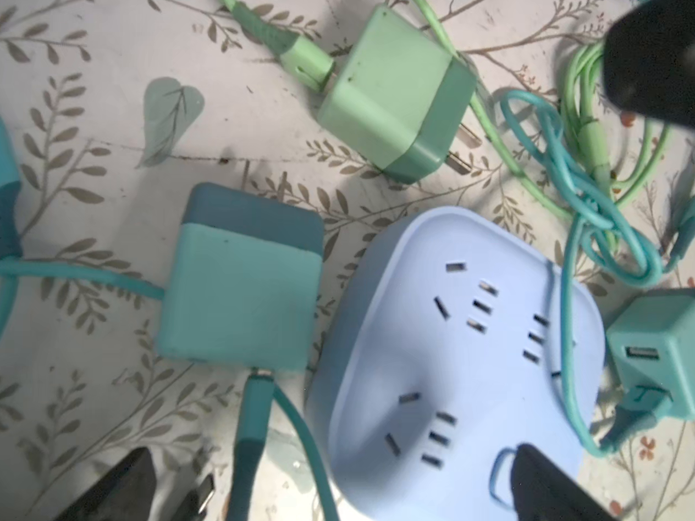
Depth estimate for the light blue socket at pixel (460, 383), please. (Unit: mm)
About 122mm

How far apart, point to point, are the green plug at pixel (391, 92) and the light blue socket at pixel (460, 383)? (Unit: mm)
About 92mm

If you measured straight from the teal plug at pixel (242, 280) to the spot at (446, 407) with a ruler, what would you get? (Unit: mm)
About 73mm

Compute the depth of the green plug at pixel (391, 92) in camera coordinates. (Unit: mm)
About 125mm

Checking: how far is the spot at (125, 502) from my camera right now? (Unit: mm)
About 80mm

